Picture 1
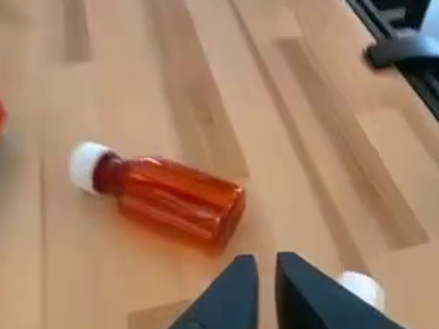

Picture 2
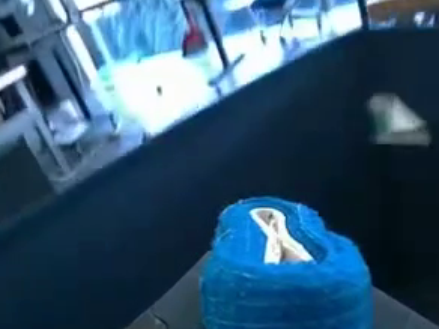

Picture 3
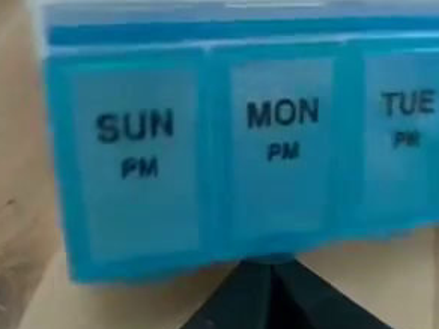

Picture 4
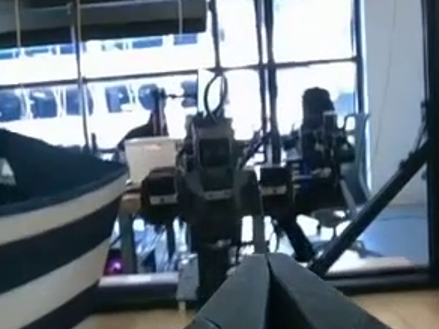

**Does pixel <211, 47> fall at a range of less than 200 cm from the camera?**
No.

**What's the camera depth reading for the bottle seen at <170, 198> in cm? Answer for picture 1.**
27.8 cm.

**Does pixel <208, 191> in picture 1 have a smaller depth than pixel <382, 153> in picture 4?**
Yes.

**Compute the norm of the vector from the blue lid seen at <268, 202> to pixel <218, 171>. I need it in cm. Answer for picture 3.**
1.1 cm.

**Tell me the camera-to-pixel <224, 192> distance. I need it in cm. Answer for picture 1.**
27.7 cm.

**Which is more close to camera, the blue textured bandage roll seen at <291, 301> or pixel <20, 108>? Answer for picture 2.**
The blue textured bandage roll seen at <291, 301>.

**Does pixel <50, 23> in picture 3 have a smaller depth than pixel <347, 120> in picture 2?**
Yes.

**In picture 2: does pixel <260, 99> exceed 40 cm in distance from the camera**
No.

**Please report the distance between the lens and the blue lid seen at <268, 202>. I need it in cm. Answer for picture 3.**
8.7 cm.

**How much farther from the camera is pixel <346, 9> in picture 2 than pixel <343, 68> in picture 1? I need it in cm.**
344.6 cm.

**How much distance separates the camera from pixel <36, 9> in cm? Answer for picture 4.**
499.1 cm.

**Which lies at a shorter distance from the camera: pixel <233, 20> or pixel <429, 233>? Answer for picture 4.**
Pixel <429, 233>.

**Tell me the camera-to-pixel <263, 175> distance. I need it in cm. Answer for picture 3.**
8.5 cm.

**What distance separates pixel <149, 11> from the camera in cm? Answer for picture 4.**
502.1 cm.

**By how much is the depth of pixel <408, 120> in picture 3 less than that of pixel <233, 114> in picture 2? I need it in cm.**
20.1 cm.

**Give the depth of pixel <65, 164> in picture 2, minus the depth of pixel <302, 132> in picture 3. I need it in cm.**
380.2 cm.

